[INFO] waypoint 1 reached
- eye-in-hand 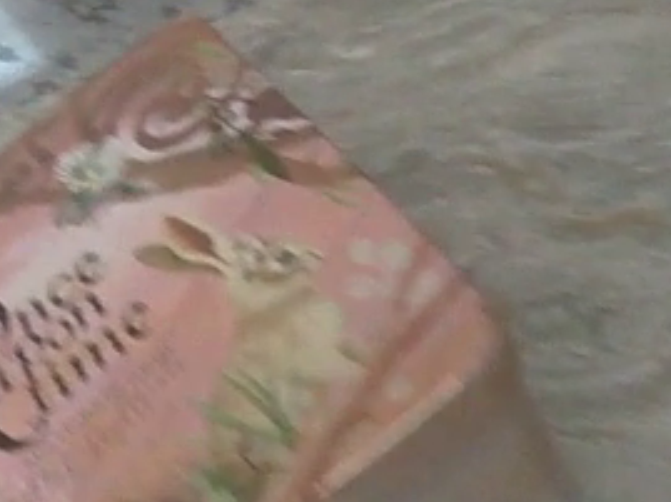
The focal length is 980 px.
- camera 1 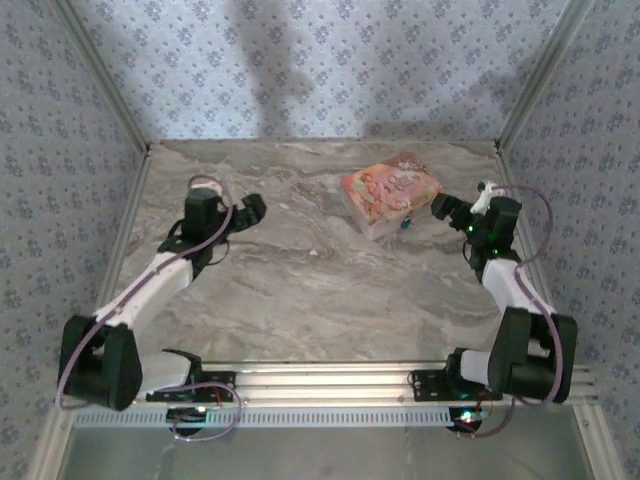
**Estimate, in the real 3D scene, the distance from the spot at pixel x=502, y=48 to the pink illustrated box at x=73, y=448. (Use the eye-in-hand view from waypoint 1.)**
22.6 cm

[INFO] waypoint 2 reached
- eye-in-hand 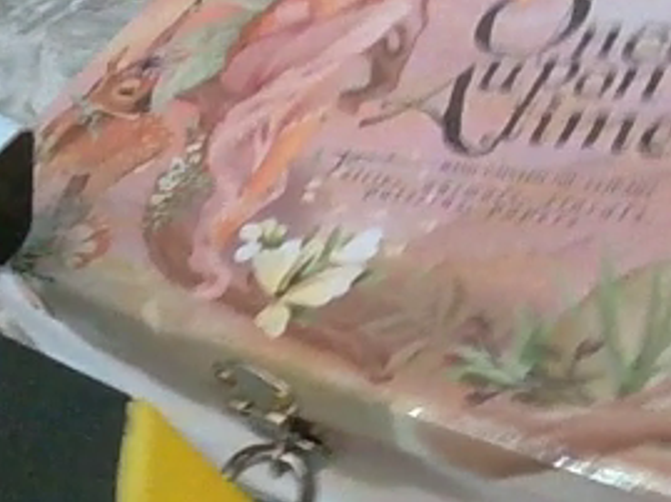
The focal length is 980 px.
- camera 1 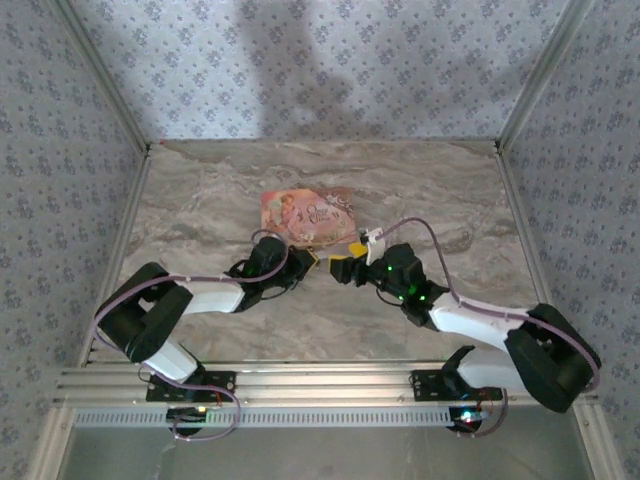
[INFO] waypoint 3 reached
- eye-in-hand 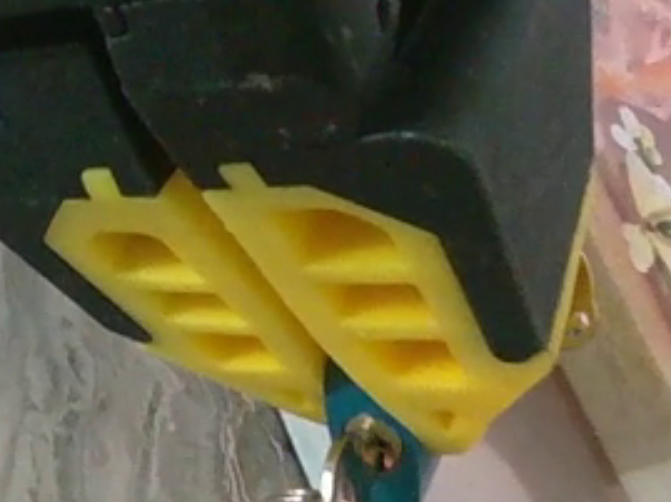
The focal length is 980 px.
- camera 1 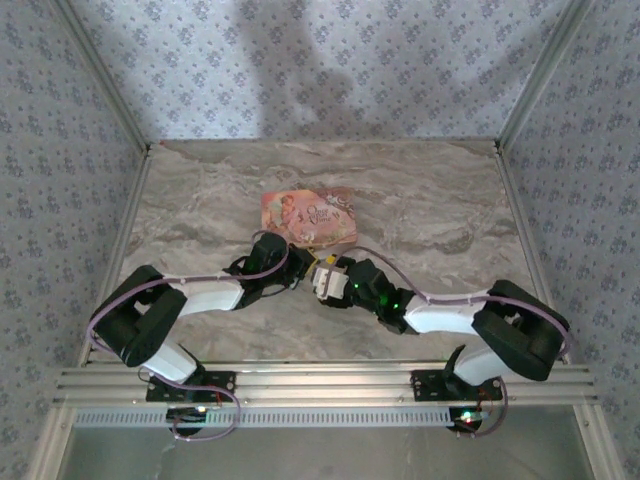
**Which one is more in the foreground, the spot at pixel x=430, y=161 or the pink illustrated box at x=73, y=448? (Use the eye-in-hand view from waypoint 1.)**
The pink illustrated box at x=73, y=448

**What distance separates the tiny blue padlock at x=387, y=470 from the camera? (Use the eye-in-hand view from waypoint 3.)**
12.8 cm

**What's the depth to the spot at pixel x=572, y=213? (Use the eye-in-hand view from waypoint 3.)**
11.0 cm

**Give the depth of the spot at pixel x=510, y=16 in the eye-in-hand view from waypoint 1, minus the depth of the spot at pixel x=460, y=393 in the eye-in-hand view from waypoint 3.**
27.2 cm

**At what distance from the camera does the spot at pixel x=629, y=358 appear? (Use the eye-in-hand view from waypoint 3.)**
15.0 cm

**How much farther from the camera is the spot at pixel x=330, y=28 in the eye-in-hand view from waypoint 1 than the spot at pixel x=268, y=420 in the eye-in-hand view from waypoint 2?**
20.9 cm

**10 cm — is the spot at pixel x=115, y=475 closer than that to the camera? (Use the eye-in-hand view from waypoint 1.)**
No

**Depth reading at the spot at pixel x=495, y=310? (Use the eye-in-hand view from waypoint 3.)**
9.3 cm

